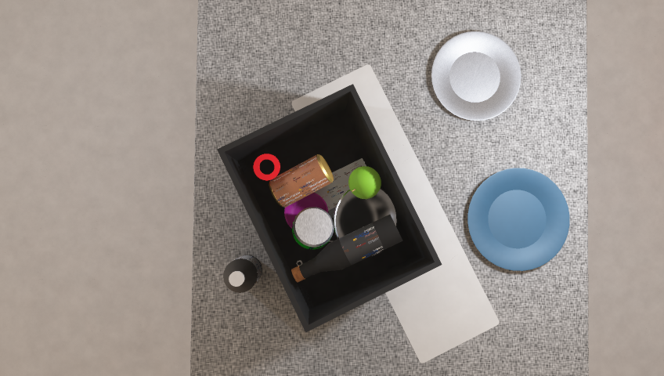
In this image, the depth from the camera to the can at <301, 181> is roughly 1.29m.
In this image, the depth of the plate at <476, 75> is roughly 1.49m.
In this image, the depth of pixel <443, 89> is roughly 1.48m.
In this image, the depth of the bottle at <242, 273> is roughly 1.26m.
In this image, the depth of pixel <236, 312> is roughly 1.45m.
